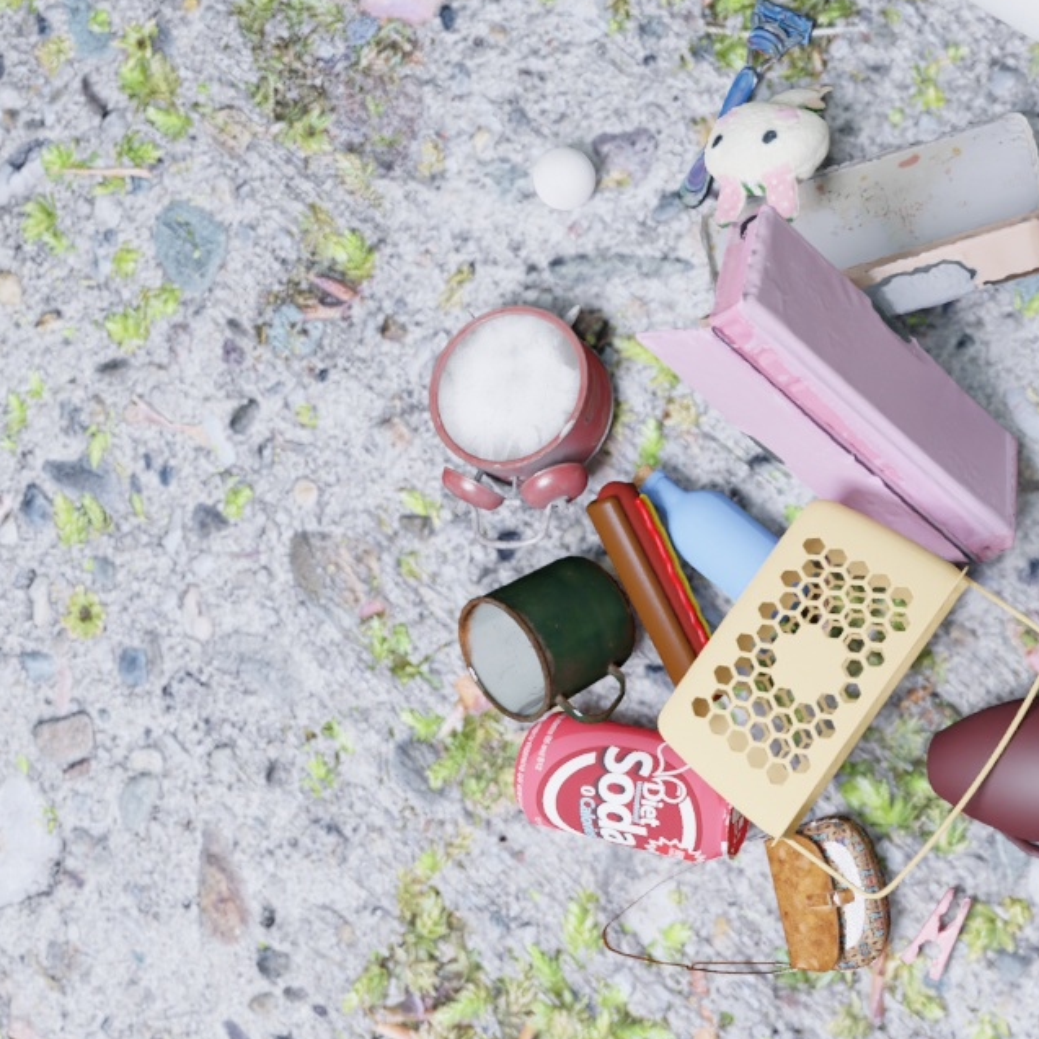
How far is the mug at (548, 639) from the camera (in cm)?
94.0
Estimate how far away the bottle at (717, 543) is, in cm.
94.6
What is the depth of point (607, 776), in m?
0.909
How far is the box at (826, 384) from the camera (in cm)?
85.8
